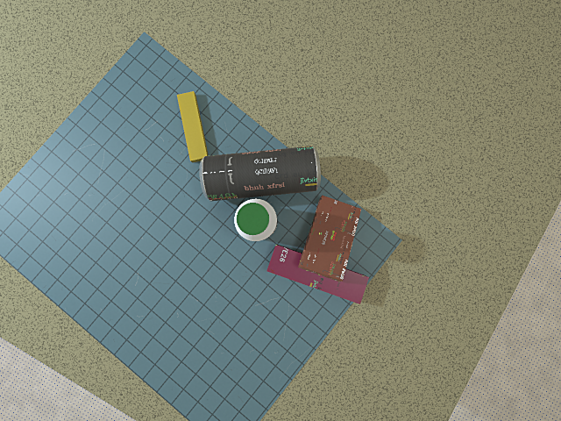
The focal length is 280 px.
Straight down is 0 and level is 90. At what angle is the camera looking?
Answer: Approximately 4°
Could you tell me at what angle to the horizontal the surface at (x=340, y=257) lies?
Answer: Approximately 14°
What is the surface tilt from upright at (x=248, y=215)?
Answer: Approximately 90°
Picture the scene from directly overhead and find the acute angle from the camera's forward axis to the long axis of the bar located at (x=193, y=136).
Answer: Approximately 14°
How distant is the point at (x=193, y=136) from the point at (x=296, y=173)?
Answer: Approximately 15 centimeters
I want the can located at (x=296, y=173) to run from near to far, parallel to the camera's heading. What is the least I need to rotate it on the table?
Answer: Approximately 83°
